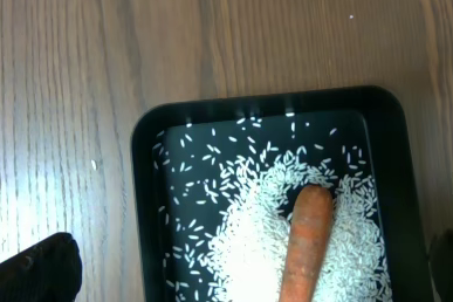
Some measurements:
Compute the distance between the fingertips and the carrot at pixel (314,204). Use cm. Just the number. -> 17.7
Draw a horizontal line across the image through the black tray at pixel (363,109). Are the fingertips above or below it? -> below
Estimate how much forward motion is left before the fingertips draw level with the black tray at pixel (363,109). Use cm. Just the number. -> 20.0
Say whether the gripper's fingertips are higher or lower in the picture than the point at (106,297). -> higher
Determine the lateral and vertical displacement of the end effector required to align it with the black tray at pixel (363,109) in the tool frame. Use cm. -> right 8.6, down 5.3
